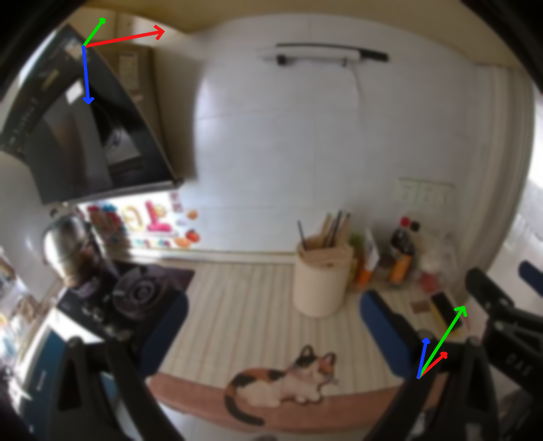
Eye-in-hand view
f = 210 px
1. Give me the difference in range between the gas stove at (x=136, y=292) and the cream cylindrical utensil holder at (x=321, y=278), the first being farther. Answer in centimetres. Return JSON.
{"answer_cm": 15.0}
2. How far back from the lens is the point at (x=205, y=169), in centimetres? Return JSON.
{"answer_cm": 58.3}
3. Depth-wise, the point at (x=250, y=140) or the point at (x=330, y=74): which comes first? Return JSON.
{"answer": "point at (x=330, y=74)"}
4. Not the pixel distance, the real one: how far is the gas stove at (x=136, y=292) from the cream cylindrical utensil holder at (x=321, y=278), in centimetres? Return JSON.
{"answer_cm": 60.9}
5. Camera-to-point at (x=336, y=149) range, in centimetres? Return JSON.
{"answer_cm": 51.1}
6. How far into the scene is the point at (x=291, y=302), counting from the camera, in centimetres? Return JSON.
{"answer_cm": 58.7}
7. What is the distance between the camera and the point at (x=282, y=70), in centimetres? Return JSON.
{"answer_cm": 40.5}
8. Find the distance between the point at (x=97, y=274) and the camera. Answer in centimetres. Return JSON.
{"answer_cm": 63.1}
